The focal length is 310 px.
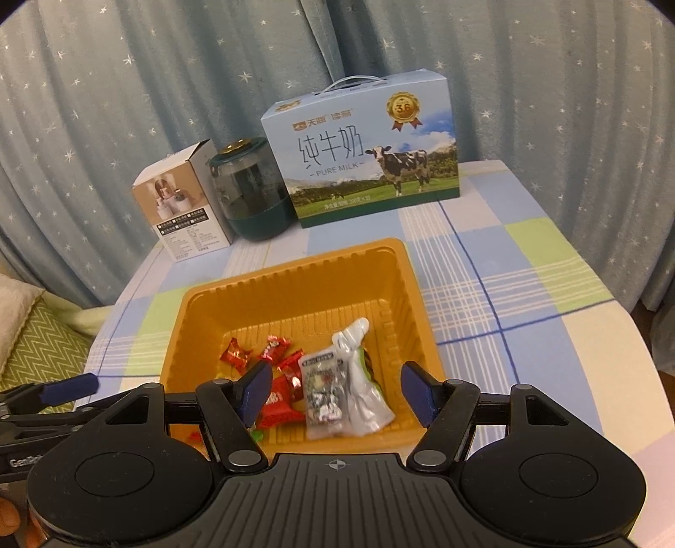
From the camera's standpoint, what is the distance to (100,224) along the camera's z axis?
0.745 m

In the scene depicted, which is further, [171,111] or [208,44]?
[171,111]

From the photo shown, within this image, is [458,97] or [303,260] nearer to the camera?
[303,260]

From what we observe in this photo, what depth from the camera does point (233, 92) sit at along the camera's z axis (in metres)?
0.588

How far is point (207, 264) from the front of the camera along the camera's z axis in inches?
21.01

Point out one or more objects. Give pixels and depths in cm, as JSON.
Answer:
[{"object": "tray", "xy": [295, 274], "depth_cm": 34.8}]

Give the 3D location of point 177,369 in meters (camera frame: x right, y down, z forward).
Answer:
(-0.173, 0.084, 0.304)

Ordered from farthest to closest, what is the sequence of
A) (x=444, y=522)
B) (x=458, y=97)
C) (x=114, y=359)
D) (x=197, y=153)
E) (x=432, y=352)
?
(x=458, y=97) > (x=197, y=153) > (x=114, y=359) > (x=432, y=352) > (x=444, y=522)

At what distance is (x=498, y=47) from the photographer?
16.77 inches

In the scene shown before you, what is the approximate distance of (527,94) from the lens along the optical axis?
49.2 cm

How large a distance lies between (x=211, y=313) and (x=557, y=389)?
0.399 meters

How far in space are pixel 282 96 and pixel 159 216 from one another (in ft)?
1.033

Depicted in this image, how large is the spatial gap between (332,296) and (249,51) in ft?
1.887

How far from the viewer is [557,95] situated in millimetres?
463

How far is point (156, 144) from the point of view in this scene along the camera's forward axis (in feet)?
1.987

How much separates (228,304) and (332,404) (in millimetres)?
187

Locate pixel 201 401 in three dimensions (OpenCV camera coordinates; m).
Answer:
(-0.039, 0.031, 0.080)

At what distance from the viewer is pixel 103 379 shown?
398 mm
